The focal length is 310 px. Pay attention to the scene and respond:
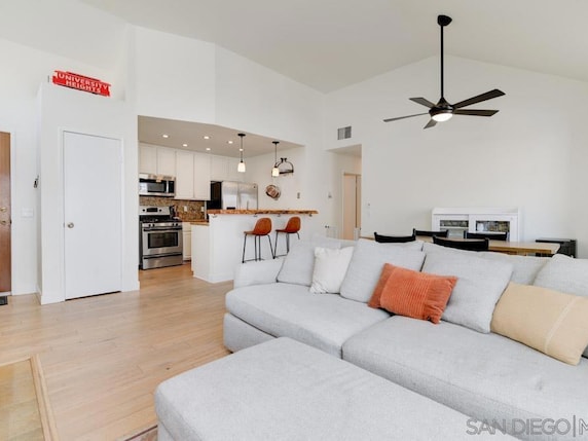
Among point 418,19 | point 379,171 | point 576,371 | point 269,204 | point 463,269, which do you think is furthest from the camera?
point 269,204

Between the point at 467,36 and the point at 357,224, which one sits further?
the point at 357,224

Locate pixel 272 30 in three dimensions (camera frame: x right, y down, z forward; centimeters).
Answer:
(-29, -262, 422)

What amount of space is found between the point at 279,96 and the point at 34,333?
491 cm

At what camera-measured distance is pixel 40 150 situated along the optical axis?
3535 mm

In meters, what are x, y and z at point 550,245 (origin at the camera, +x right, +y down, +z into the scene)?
(2.67, 0.26, 3.17)

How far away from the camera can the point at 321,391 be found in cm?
112

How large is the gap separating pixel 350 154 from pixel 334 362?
625 cm

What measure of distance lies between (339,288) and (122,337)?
1.90 meters

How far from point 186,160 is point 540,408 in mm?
6640

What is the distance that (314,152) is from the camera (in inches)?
252

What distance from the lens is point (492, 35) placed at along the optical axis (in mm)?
3532

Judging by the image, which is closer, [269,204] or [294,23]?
[294,23]

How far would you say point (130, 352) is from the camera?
2371mm

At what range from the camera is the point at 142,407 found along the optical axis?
1714 millimetres

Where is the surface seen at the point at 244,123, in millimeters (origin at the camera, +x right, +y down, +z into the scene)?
(-824, -1605, 5096)

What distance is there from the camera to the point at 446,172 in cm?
494

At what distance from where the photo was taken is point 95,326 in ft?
9.46

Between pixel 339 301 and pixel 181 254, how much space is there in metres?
4.67

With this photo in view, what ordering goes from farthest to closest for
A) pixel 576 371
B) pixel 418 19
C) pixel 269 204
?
pixel 269 204 → pixel 418 19 → pixel 576 371

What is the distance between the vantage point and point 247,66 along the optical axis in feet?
16.9

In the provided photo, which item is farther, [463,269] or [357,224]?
[357,224]

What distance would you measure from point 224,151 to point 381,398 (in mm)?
6303
